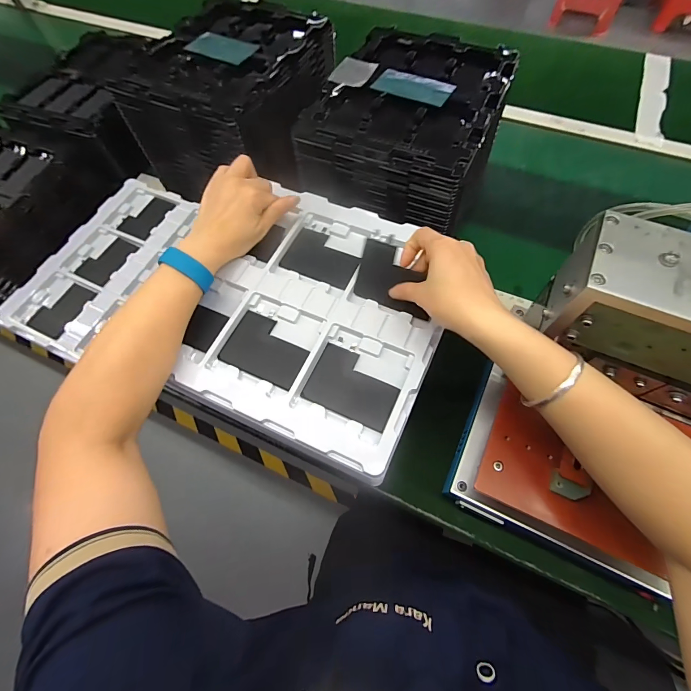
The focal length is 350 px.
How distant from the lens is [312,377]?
0.36 m

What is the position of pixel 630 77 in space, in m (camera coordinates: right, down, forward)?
(0.597, -0.561, 0.713)

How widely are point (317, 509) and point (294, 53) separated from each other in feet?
3.32

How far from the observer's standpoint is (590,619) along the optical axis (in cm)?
51.0

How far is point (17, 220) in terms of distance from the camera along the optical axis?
562 mm

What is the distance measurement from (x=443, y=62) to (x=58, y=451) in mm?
618

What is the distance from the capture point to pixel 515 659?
0.24 m

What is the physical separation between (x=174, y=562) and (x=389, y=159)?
16.92 inches

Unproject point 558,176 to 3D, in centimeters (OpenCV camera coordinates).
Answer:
(38.2, -30.3, 61.5)

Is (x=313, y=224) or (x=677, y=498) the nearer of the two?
(x=677, y=498)

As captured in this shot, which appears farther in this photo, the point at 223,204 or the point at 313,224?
the point at 313,224

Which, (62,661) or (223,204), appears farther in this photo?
(223,204)

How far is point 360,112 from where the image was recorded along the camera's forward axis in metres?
0.44

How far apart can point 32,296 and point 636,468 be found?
2.563 ft

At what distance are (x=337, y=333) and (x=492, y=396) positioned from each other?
0.617ft

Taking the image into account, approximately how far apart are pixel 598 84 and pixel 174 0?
1379 millimetres

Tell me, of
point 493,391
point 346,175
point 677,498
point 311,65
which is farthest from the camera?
point 311,65

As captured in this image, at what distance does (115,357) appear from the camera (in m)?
0.30

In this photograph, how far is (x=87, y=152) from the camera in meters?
0.60

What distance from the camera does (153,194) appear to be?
636 millimetres

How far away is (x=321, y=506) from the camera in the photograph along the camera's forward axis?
1.02 meters

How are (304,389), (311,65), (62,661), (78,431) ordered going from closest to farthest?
(62,661) < (78,431) < (304,389) < (311,65)

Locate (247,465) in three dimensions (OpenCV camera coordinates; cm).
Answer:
(-30.7, 37.8, 112.1)
